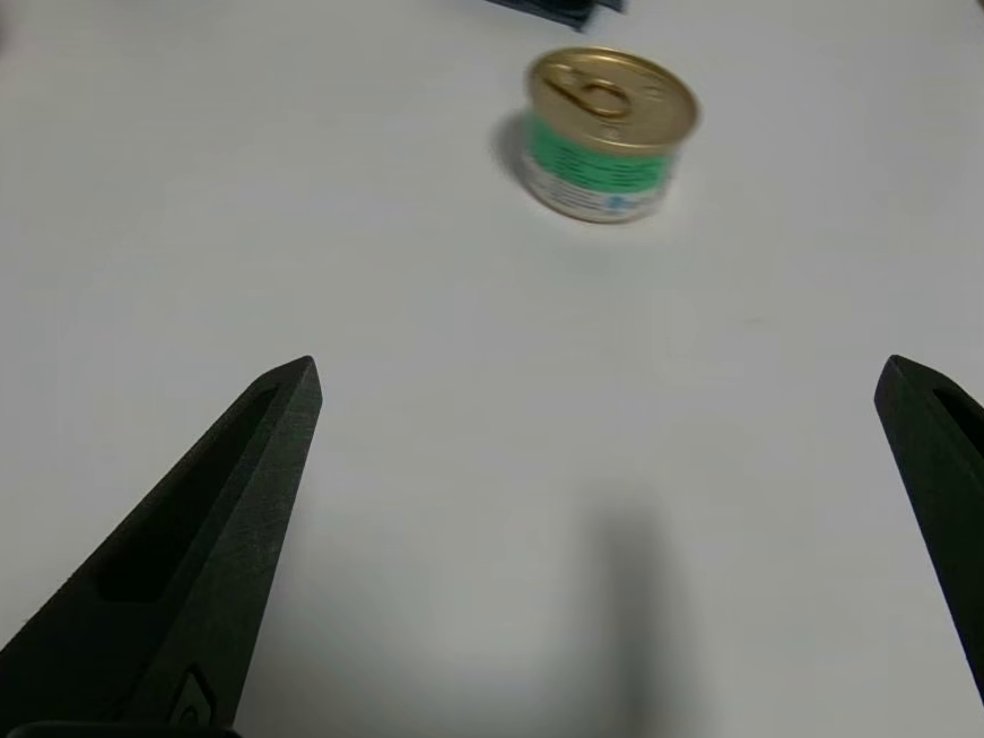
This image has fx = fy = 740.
Q1. Check whether the width of the small tin can is under 140 mm.
A1. yep

Q2. At what distance from the camera does the small tin can appear in mm? Reply in plain English.
A2. The small tin can is at a depth of 281 mm.

